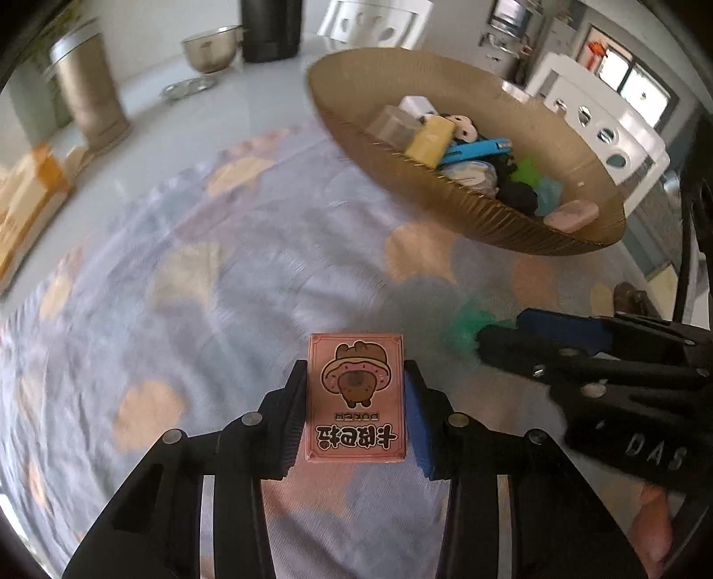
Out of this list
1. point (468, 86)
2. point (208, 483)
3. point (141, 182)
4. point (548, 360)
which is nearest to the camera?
point (548, 360)

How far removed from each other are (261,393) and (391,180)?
120 millimetres

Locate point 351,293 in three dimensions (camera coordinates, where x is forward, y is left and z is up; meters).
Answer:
(0.150, 0.001, 0.002)

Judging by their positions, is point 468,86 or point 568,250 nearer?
point 568,250

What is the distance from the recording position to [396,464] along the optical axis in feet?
0.37

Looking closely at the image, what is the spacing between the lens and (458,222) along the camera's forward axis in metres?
0.12

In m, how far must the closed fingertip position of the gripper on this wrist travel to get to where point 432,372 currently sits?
0.04

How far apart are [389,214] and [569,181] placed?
0.637 ft

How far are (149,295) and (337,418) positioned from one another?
0.13 metres

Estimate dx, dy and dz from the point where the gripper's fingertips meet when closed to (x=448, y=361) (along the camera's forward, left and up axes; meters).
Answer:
(0.008, -0.052, 0.000)

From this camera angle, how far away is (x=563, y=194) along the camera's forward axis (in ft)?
0.62

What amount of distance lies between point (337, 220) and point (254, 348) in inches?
3.68

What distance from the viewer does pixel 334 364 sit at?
111mm

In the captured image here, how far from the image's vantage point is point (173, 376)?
11.8 centimetres

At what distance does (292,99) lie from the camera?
0.816 ft

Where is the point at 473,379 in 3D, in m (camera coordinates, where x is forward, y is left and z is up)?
(0.135, -0.066, -0.045)

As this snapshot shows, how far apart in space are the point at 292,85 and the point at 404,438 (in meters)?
0.39

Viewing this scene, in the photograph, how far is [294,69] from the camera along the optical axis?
0.998ft

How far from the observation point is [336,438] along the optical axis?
0.321 ft

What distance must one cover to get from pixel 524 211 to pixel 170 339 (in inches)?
9.85

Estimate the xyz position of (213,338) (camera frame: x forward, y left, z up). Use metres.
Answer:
(0.130, 0.074, -0.022)

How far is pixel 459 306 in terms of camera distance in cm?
15.3

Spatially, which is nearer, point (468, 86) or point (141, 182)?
point (141, 182)

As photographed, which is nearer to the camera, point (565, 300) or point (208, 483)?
point (208, 483)

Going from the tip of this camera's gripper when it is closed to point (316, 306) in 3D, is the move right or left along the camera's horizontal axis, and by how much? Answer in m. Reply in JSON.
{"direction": "left", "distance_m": 0.019}

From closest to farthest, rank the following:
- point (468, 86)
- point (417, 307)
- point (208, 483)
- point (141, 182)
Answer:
1. point (208, 483)
2. point (417, 307)
3. point (141, 182)
4. point (468, 86)

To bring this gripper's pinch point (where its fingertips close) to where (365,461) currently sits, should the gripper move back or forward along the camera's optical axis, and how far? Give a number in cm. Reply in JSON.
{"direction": "back", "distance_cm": 3.5}
